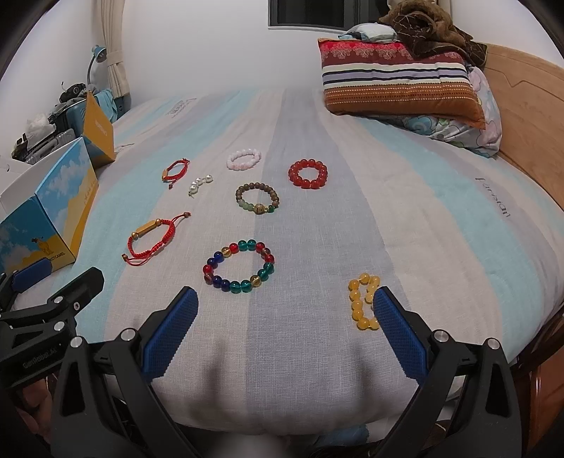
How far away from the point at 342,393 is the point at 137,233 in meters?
0.272

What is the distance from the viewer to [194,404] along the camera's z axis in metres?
0.106

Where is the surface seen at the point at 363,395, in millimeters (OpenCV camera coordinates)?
(54, 121, 117)

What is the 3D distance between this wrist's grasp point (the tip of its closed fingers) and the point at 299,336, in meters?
0.055

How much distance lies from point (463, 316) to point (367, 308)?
11.2 cm

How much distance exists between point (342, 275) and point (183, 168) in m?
0.314

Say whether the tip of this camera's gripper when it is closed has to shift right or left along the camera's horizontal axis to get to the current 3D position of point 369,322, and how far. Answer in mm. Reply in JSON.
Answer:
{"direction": "right", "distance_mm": 66}

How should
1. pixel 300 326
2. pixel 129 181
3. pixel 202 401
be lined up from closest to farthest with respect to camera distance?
pixel 202 401 → pixel 300 326 → pixel 129 181

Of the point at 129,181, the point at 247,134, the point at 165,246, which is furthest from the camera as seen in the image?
the point at 247,134

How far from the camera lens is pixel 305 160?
0.357m

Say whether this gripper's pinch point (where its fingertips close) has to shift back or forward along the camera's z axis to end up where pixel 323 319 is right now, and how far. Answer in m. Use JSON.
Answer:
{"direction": "forward", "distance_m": 0.037}

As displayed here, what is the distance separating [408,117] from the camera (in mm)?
678

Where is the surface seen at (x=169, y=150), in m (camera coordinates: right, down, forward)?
(-0.294, -0.195, 0.450)

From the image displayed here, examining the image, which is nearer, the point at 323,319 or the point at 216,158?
the point at 323,319

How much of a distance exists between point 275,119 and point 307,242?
568 millimetres

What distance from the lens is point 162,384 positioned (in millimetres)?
113

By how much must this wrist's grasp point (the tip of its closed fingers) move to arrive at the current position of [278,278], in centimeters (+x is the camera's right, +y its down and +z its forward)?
(-1.1, 0.9, 6.6)

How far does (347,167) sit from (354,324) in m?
0.278

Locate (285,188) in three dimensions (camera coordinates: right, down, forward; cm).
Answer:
(-0.5, -5.8, 30.5)

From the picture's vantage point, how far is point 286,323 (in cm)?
16.3

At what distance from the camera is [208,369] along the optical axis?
130 millimetres

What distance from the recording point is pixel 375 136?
0.552 meters

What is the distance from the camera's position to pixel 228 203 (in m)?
0.274

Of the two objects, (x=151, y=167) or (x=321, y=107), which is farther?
(x=321, y=107)

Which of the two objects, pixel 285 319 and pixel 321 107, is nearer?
pixel 285 319

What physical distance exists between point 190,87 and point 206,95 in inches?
7.66

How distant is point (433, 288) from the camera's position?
7.22 inches
